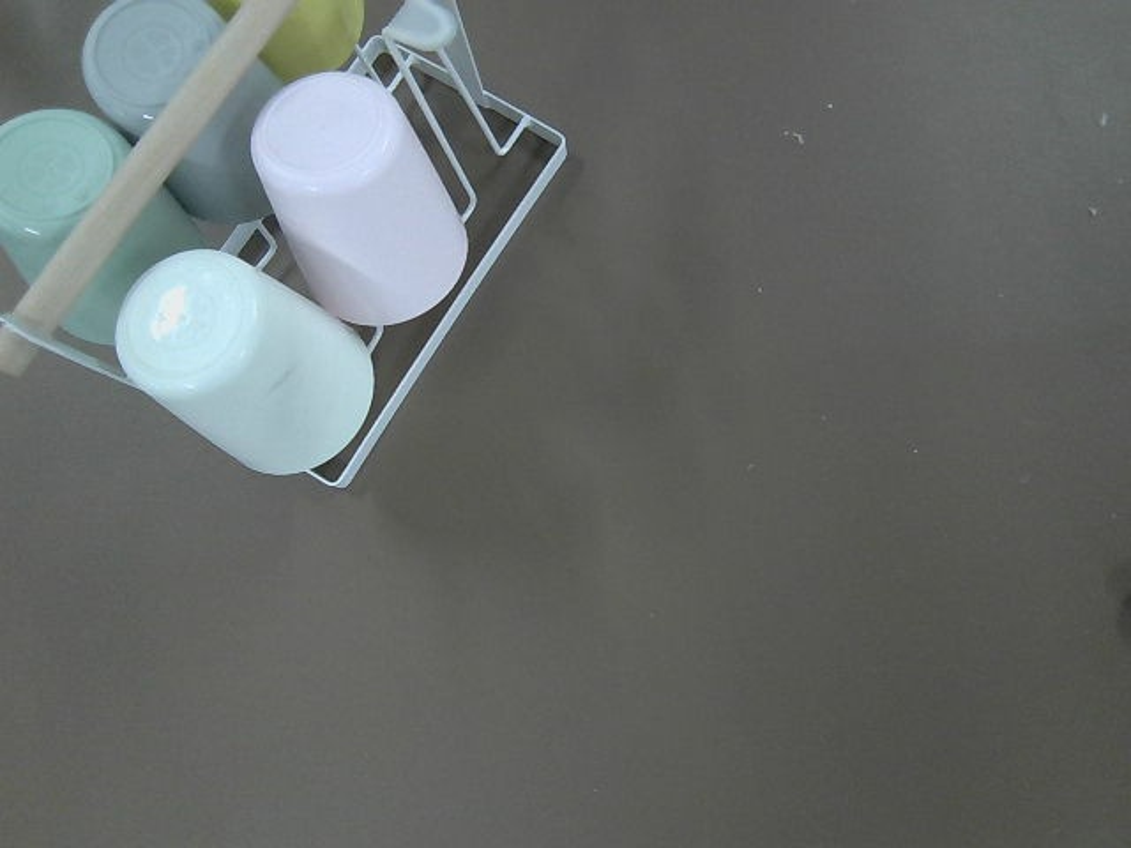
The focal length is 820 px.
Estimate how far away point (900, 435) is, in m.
0.423
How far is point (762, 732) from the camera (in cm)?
40.2
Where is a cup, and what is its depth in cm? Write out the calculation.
Position in the image: (371, 225)
Opposite edges: (302, 80), (415, 316)
Apparent size = sqrt((415 - 302)^2 + (316 - 80)^2) = 262 px
Real size ≈ 10.1 cm
Depth = focal length * real size / apparent size = 820 * 10.1 / 262 = 31.6 cm
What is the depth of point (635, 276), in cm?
44.8
